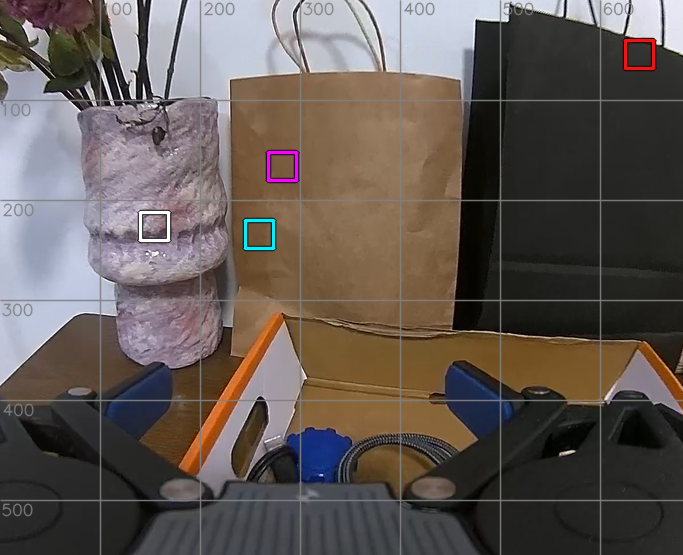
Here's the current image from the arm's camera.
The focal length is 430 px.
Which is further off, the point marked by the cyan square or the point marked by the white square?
The point marked by the cyan square

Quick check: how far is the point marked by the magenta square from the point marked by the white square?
12.3 cm

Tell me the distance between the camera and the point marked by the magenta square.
36.5 cm

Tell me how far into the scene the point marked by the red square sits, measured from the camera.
25.8 cm

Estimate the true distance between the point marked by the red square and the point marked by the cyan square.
38.2 cm

